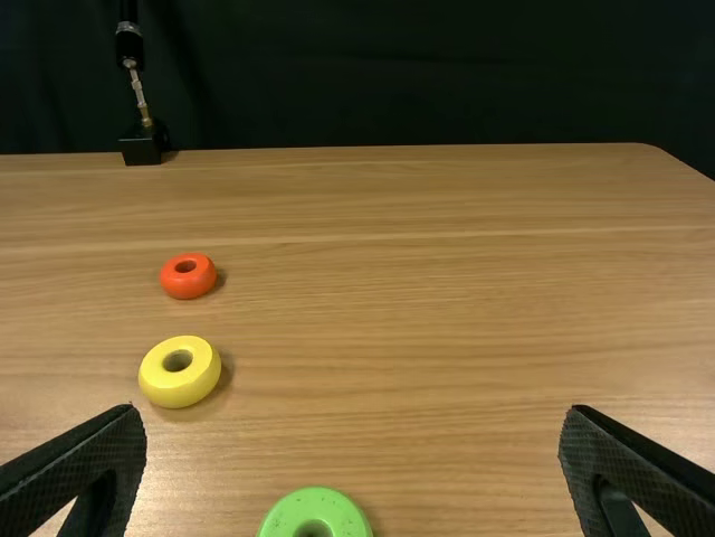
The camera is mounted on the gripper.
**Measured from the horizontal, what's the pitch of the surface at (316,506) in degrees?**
3 degrees

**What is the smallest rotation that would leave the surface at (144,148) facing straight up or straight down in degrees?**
75 degrees

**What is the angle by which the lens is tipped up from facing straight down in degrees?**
53 degrees

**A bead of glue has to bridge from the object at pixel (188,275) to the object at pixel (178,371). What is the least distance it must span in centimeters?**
6.1 cm

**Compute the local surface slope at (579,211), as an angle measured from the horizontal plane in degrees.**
0 degrees

